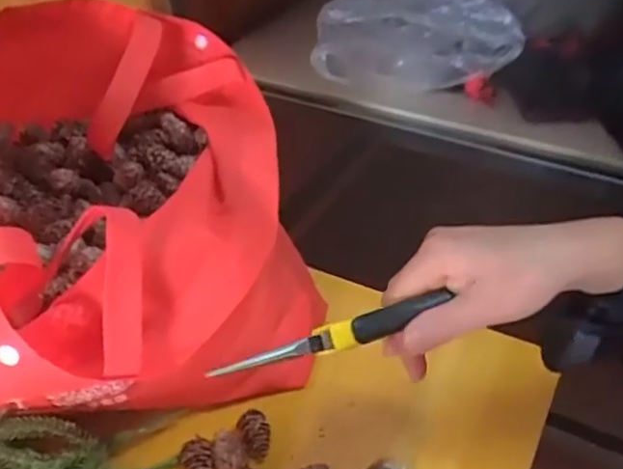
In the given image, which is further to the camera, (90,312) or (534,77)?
(534,77)

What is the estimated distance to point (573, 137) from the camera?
72.2cm

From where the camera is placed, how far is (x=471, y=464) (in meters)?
0.465

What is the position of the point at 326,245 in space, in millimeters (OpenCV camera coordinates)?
(26, 19, 1113)

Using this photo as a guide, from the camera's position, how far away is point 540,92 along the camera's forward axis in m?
0.785

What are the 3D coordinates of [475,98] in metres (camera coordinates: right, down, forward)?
(0.199, -0.163, 0.796)

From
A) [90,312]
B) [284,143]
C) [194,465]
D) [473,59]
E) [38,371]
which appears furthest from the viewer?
[284,143]

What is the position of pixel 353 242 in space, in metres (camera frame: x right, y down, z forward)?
(0.070, 0.014, 1.095)

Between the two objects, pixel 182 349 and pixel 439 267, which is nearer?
pixel 439 267

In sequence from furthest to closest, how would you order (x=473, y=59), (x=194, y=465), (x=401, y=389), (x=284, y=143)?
1. (x=284, y=143)
2. (x=473, y=59)
3. (x=401, y=389)
4. (x=194, y=465)

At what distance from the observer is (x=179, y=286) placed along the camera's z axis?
41.9cm

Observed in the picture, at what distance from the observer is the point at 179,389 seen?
47.1 centimetres

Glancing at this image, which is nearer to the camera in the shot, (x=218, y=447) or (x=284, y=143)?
(x=218, y=447)

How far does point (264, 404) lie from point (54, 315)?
7.05 inches

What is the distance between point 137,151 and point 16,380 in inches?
10.59

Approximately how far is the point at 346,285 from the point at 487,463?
21.3 cm

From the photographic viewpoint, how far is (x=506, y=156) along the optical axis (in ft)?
2.338

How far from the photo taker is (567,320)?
401 mm

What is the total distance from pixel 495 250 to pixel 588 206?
1.234 feet

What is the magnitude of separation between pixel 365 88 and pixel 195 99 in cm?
25.0

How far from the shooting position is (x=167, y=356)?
412mm

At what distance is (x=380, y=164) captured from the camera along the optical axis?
0.897m

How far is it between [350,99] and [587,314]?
0.472m
